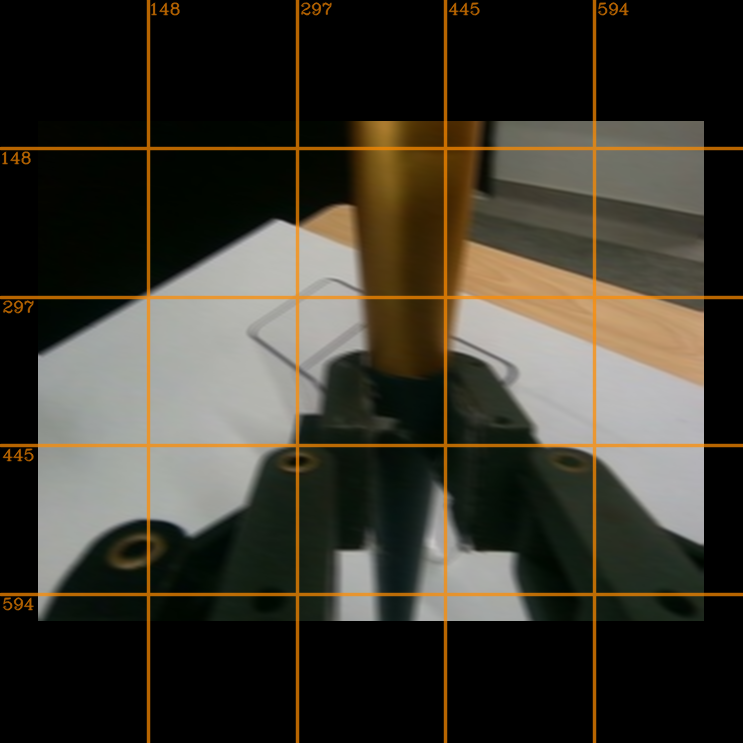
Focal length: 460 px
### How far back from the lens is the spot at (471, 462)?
7.9 centimeters

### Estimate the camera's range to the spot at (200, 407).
35.5 centimeters

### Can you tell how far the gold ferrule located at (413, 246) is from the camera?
7.8 centimeters

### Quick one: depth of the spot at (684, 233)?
148.7 centimeters

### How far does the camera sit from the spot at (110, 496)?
31.1 centimeters

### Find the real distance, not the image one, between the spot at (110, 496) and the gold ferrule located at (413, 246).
31.8 centimeters

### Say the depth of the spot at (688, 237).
149.0 centimeters

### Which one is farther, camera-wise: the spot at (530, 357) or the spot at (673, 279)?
the spot at (673, 279)

